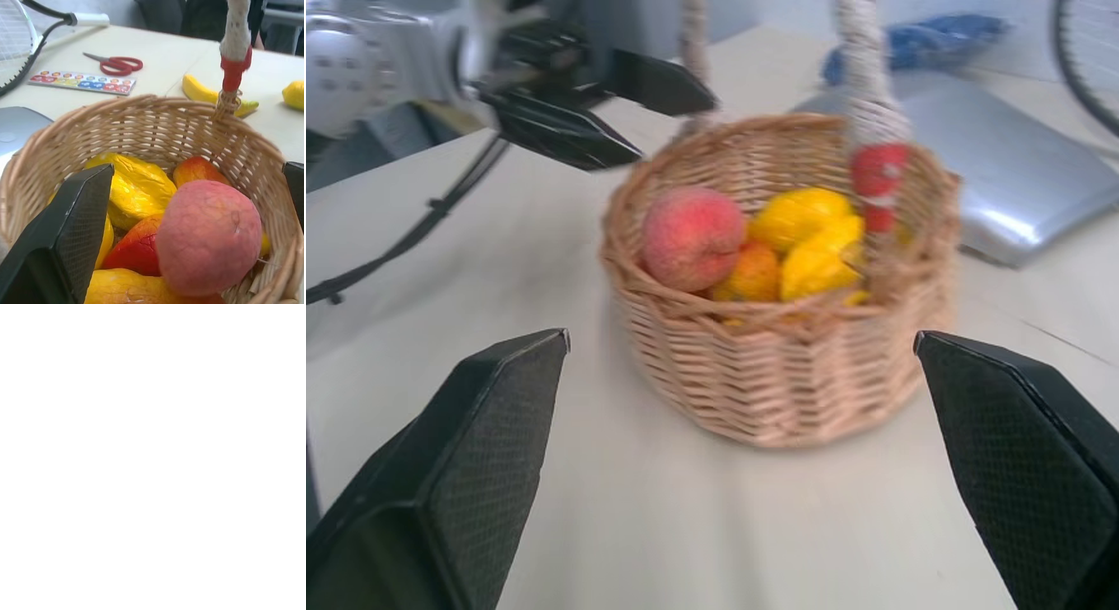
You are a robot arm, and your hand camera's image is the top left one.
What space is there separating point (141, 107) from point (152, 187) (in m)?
0.08

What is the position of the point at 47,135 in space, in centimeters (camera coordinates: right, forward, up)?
(-8.2, 20.1, 1.3)

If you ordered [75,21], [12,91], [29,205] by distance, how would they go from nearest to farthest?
[29,205] < [12,91] < [75,21]

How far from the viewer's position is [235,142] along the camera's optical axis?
0.758 ft

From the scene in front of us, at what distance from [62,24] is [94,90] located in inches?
10.35

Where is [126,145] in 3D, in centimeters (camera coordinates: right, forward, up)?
(-2.7, 26.8, 0.7)

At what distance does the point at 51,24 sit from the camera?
2.006 ft

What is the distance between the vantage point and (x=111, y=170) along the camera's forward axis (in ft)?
0.33

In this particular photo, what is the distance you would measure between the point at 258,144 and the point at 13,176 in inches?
7.42

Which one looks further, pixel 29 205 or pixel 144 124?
pixel 144 124

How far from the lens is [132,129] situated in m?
0.26

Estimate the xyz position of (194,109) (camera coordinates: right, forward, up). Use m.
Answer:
(0.041, 0.238, 0.041)

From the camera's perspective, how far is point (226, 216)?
0.13 meters

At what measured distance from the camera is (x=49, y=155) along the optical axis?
0.673 feet

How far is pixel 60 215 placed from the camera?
0.208ft

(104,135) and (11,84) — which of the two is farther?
(11,84)

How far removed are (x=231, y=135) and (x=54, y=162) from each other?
158 mm

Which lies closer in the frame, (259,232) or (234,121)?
(259,232)

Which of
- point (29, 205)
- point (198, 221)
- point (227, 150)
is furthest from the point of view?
point (227, 150)

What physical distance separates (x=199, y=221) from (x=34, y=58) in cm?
56.1

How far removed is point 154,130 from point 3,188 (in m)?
0.15

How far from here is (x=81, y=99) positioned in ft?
1.51

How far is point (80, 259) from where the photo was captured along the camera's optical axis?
68 millimetres
